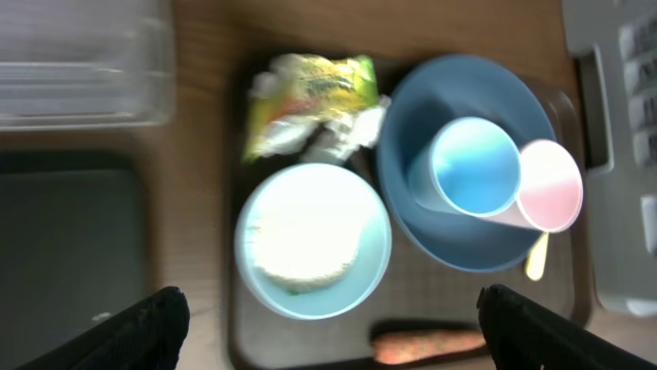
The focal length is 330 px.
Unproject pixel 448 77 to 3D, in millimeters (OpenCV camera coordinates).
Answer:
(117, -108, 332)

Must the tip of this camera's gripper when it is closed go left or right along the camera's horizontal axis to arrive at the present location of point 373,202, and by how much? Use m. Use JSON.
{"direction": "right", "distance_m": 0.036}

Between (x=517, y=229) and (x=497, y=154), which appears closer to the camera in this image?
(x=497, y=154)

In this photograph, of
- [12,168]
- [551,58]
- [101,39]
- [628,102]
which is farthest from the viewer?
[551,58]

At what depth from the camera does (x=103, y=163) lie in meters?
0.263

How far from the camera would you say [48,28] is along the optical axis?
0.258 metres

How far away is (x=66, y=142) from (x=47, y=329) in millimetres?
140

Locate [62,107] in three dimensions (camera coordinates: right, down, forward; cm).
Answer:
(-21.0, -6.1, 25.7)

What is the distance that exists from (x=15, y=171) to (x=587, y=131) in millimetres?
582

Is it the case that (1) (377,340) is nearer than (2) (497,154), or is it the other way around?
(2) (497,154)

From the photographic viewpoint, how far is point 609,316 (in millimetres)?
404

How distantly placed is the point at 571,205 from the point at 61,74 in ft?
1.424

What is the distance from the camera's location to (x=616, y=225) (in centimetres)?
37.7

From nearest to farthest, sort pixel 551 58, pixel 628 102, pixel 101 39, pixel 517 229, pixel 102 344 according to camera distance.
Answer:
pixel 102 344
pixel 101 39
pixel 517 229
pixel 628 102
pixel 551 58

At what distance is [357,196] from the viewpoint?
0.290 m

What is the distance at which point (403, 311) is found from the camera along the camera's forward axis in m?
0.325

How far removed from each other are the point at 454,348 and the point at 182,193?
29.1cm

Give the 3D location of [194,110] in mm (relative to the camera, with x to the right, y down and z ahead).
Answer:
(-118, -65, 287)

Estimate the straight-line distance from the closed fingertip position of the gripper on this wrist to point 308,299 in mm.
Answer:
193

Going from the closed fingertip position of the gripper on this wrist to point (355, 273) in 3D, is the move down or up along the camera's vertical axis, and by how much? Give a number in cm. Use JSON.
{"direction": "down", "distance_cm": 4.4}

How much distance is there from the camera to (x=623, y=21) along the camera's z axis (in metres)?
0.366

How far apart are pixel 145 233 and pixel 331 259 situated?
15.5cm

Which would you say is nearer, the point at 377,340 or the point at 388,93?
the point at 377,340

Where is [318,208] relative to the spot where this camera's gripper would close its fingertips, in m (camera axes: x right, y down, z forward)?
(-0.010, -0.014, 0.203)

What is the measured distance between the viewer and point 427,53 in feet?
1.192

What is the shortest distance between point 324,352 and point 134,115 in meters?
0.260

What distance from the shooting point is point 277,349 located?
288 millimetres
